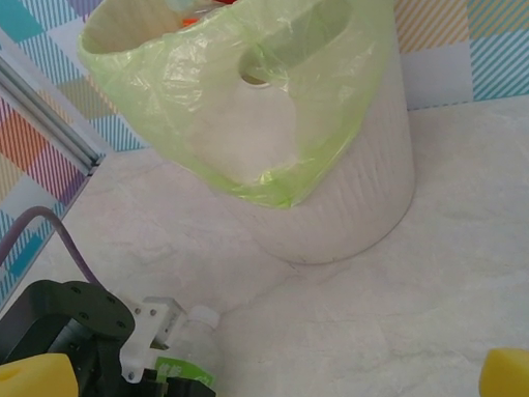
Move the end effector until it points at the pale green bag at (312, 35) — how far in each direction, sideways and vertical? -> 24 mm to the right; 63 mm up
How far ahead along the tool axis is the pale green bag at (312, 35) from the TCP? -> Around 212 mm
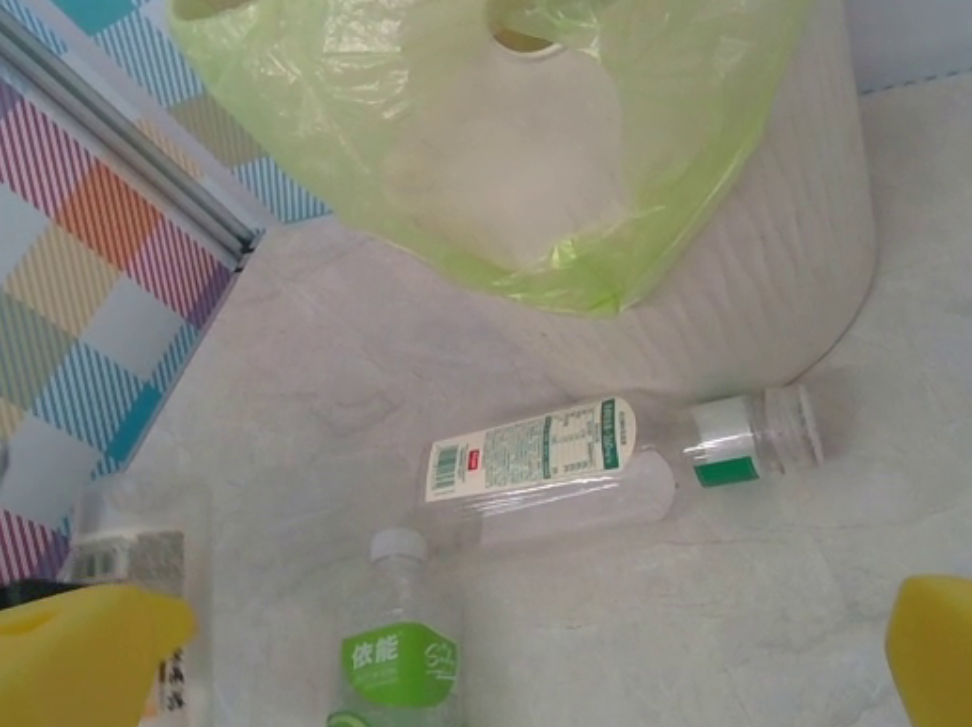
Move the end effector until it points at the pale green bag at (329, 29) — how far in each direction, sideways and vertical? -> 53 mm to the left; 60 mm up
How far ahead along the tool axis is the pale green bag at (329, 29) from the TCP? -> Around 161 mm
